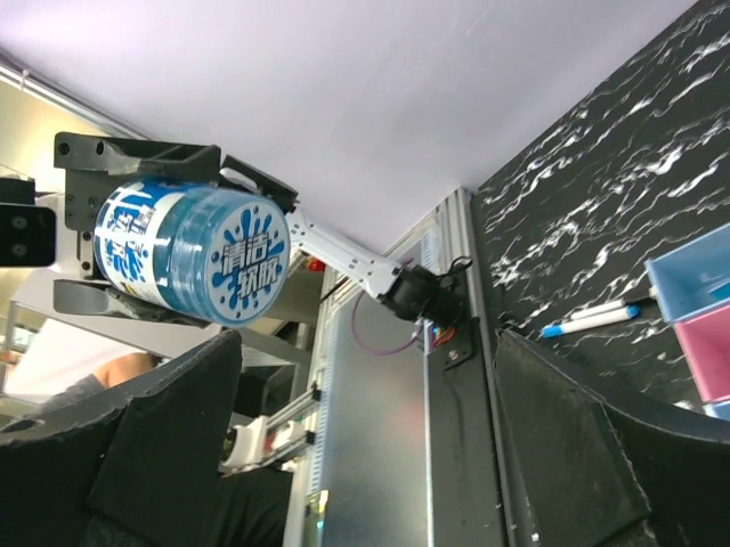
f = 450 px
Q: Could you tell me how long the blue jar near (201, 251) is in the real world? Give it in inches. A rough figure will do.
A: 4 in end to end.
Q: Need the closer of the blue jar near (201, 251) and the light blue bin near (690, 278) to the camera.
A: It looks like the blue jar is nearer.
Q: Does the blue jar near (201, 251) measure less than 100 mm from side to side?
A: yep
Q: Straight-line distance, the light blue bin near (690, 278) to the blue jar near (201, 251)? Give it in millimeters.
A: It's about 467 mm.
